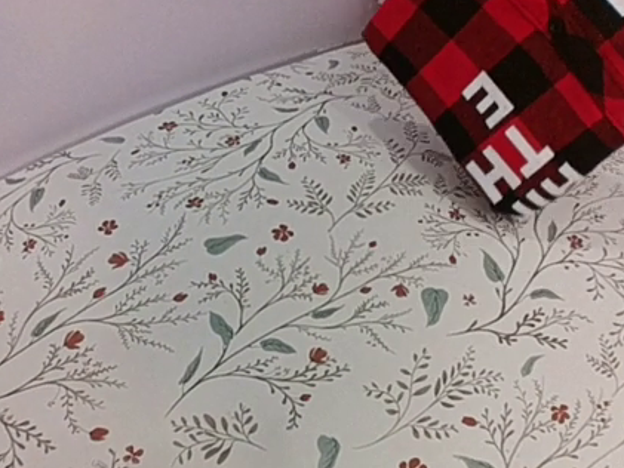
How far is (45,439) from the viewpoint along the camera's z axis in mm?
260

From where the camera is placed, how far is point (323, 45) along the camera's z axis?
637 millimetres

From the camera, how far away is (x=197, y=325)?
0.324 metres

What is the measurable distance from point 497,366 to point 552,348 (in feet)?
0.151

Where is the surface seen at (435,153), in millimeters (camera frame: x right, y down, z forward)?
(115, -76, 463)

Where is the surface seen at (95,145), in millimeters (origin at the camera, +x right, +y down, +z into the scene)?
(-214, -89, 467)

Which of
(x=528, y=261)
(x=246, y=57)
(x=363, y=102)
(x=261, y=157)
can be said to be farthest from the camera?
(x=246, y=57)

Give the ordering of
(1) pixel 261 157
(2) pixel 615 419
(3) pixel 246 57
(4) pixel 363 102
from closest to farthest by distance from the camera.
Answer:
1. (2) pixel 615 419
2. (1) pixel 261 157
3. (4) pixel 363 102
4. (3) pixel 246 57

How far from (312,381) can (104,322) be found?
14.8cm

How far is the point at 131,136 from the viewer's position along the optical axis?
1.567 feet

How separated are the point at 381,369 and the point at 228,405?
9.6cm

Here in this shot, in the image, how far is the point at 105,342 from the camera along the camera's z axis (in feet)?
1.020

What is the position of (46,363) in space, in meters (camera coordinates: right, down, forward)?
(-0.177, 0.085, 0.297)

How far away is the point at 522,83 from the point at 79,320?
357 mm

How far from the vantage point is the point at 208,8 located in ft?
1.658

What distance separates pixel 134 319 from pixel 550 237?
0.328 metres

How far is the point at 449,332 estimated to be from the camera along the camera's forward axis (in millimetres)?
323

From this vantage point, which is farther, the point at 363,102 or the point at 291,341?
the point at 363,102

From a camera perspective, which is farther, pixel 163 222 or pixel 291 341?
pixel 163 222

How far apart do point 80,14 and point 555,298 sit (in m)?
0.481

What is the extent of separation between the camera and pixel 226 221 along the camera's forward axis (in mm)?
393

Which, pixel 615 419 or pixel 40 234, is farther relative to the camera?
pixel 40 234

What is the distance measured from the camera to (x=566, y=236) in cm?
38.9
